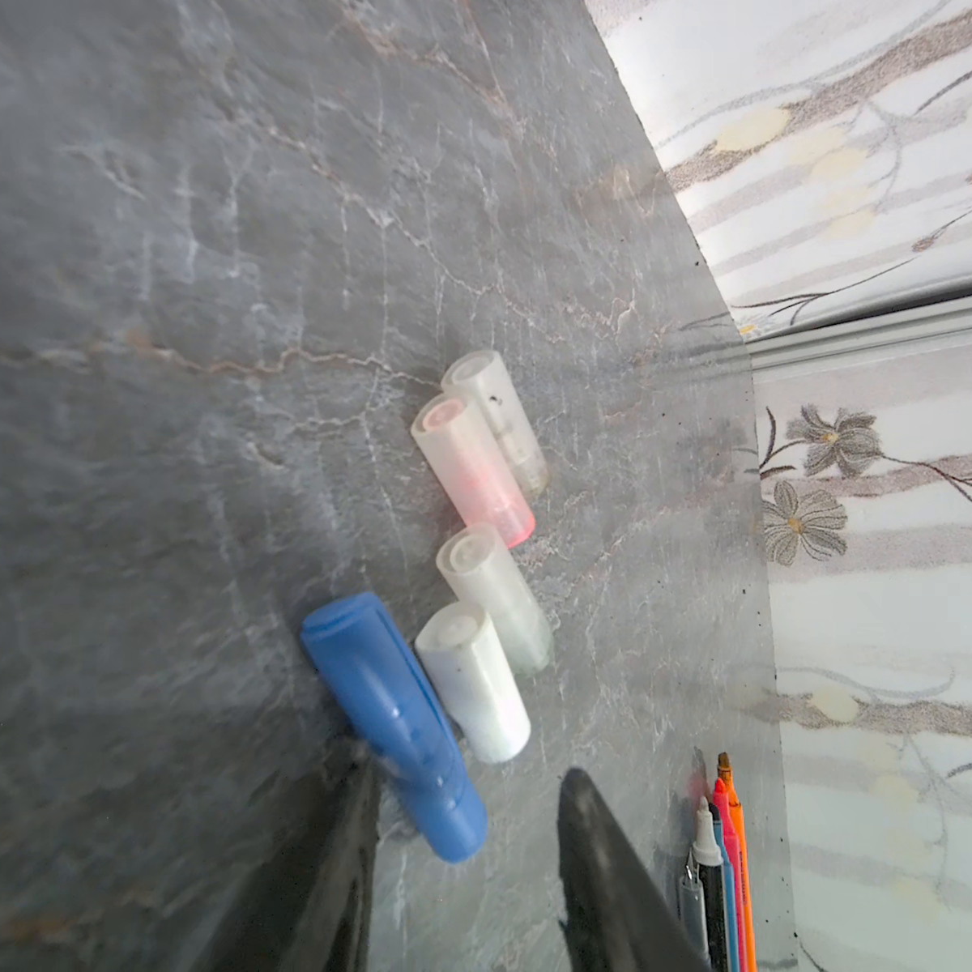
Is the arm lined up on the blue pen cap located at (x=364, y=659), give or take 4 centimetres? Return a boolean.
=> true
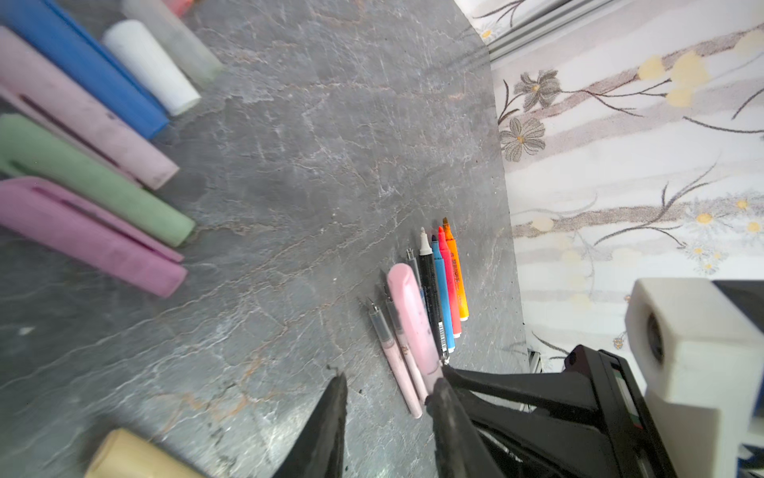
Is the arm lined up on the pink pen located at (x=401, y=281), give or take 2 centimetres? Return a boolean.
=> false
